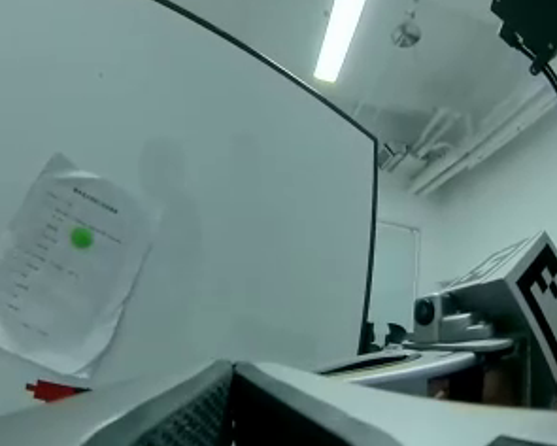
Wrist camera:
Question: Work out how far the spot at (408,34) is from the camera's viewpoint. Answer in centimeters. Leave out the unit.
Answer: 158.5

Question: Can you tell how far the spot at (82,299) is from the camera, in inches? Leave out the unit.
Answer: 13.5

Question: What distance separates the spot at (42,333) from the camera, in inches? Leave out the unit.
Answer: 11.7

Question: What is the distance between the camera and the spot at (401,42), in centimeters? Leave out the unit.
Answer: 160.8

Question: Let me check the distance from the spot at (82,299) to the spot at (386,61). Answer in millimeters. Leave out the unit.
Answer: 2951

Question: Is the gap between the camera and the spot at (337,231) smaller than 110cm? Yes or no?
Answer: yes

